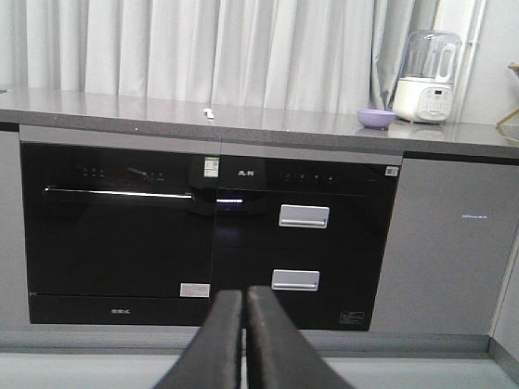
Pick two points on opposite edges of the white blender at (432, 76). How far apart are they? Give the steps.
Actual span ≈ 23.4 cm
Opposite edges: (400, 72), (453, 80)
Span in the image = √((453 − 400)² + (80 − 72)²) = 54 px
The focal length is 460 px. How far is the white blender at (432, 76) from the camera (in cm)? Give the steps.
Depth = focal length × actual span ÷ span in the image = 460 × 23.4 ÷ 54 = 199.3 cm
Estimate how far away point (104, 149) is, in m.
1.374
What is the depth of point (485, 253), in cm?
161.4
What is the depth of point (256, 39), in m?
1.902
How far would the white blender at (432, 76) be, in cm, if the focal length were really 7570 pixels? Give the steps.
Depth = focal length × actual span ÷ span in the image = 7570 × 23.4 ÷ 54 = 3280.3 cm
